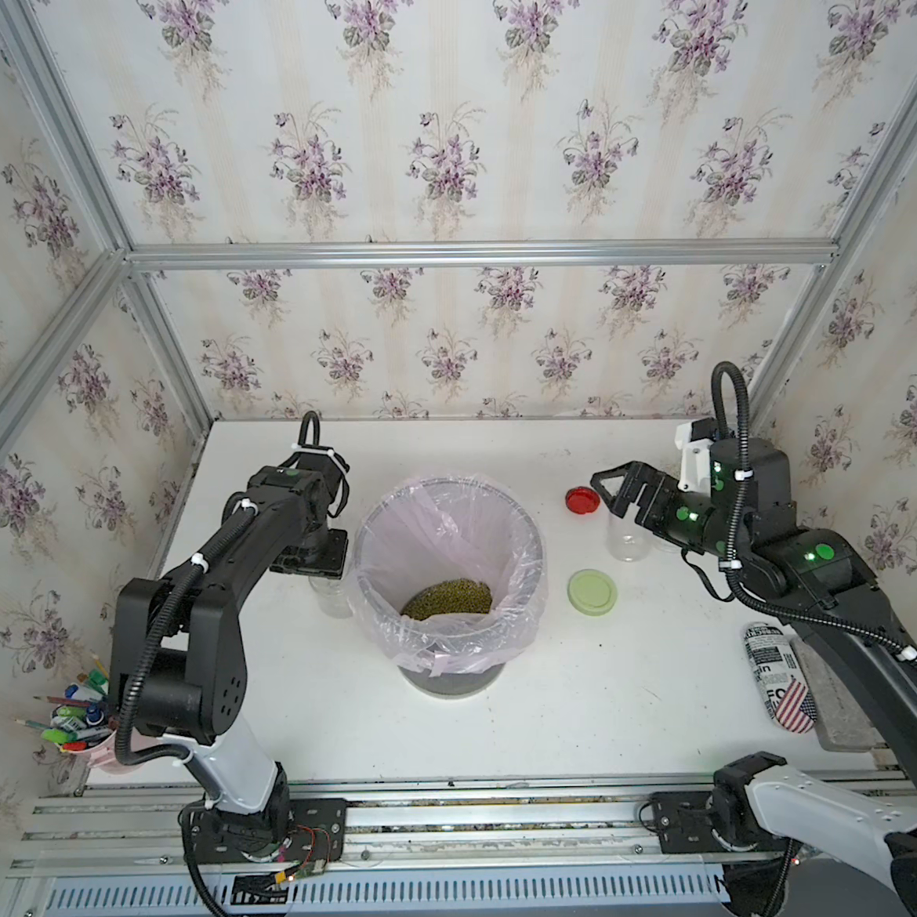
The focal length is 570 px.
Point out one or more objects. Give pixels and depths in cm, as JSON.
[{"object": "mesh bin with pink bag", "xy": [448, 581], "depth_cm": 95.2}]
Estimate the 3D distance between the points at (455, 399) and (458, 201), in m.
0.415
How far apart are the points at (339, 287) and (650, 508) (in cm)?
70.5
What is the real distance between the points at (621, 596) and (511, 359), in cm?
51.3
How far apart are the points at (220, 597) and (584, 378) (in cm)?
91.4
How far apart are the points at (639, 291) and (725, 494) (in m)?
0.633
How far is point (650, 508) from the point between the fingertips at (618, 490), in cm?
10.9
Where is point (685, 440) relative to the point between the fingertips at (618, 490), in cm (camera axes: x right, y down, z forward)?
5.7, -6.0, -7.4
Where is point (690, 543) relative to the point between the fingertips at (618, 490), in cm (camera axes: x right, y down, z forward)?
4.2, 5.4, -12.5
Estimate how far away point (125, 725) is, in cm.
40.1
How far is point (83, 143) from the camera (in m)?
0.823
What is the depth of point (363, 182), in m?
0.911
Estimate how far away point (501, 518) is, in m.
0.774
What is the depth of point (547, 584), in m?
0.699
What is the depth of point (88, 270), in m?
0.883
